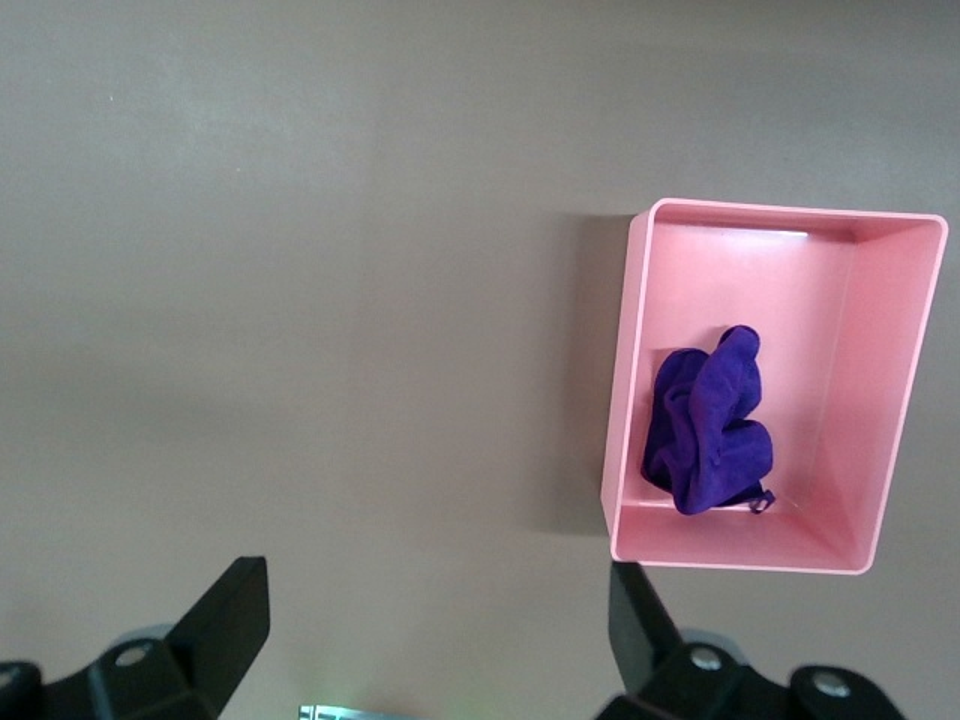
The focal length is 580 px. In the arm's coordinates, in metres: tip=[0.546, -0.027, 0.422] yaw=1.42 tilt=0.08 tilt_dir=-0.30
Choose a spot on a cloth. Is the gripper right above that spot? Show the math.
Cloth: pixel (708, 456)
Spot straight below the gripper: (473, 341)
Error right in the picture ≈ 0.213 m
Error up in the picture ≈ -0.096 m
Picture right, in the arm's axes = (cos(yaw), sin(yaw)) = (cos(1.42), sin(1.42)) = (0.150, 0.989)
Picture up, in the arm's axes = (-sin(yaw), cos(yaw)) = (-0.989, 0.150)
Move = error right × picture right + error up × picture up = 0.213 × (0.150, 0.989) + (-0.096) × (-0.989, 0.150) = (0.127, 0.196) m
New position = tip + move = (0.546, -0.027) + (0.127, 0.196) = (0.673, 0.169) m
Distance to move = √(0.127² + 0.196²) = 0.234 m
Lined up (within 0.02 m)? 0.234 ≥ 0.02, so no
